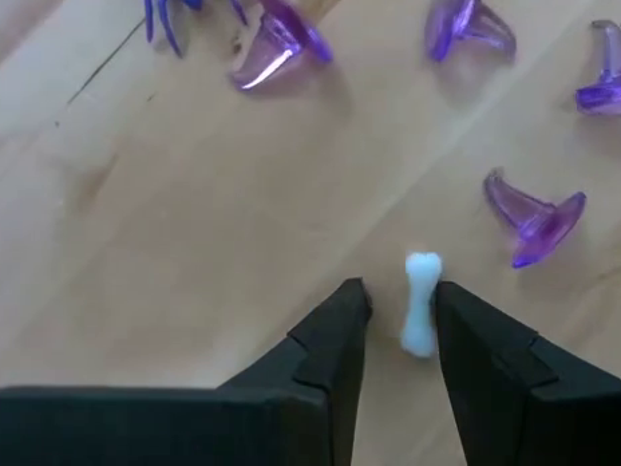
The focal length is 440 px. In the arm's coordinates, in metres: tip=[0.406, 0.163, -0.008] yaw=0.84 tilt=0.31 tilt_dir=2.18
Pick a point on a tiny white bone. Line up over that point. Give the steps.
Tiny white bone: pixel (419, 305)
Going straight down, the gripper lands at: (405, 303)
Offset right in the image ≈ 0.004 m
Offset up in the image ≈ 0.000 m
Image right, in the arm's axes = (cos(yaw), sin(yaw)) = (cos(0.84), sin(0.84)) = (0.667, 0.745)
Image up, in the arm's axes = (-sin(yaw), cos(yaw)) = (-0.745, 0.667)
Move = offset right * image right + offset up * image up = 0.004 * (0.667, 0.745) + 0.000 * (-0.745, 0.667) = (0.003, 0.003) m
New position = tip + move = (0.406, 0.163) + (0.003, 0.003) = (0.409, 0.166) m
Length of the move = sqrt(0.003^2 + 0.003^2) = 0.004 m
Lined up already (within 0.02 m)? 0.004 < 0.02, so yes
